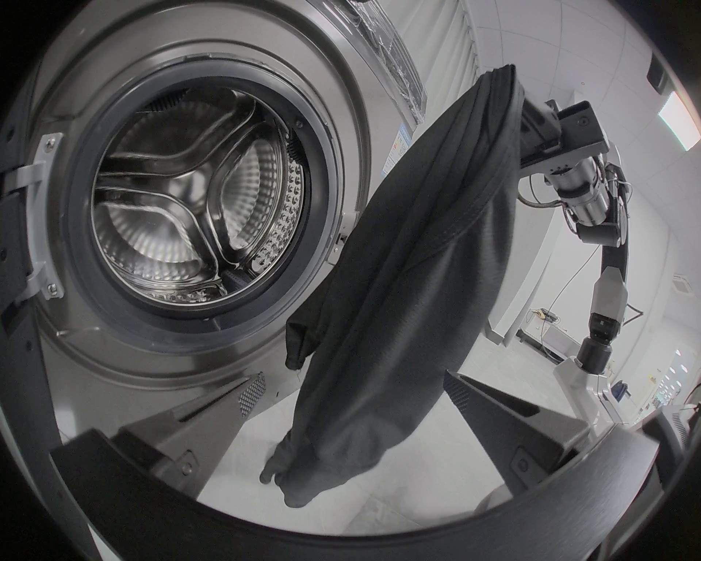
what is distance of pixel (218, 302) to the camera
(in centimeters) Pixel (218, 302) sits about 27.1 cm away.
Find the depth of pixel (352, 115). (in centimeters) It's roughly 20.8 cm from the lens.
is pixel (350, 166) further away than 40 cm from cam No.
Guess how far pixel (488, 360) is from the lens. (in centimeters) Pixel (488, 360) sits about 115.7 cm away.
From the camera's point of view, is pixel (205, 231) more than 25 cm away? Yes.
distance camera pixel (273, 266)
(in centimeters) Maybe 33.7 cm.
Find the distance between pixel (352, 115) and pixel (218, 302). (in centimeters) I get 34.7 cm.
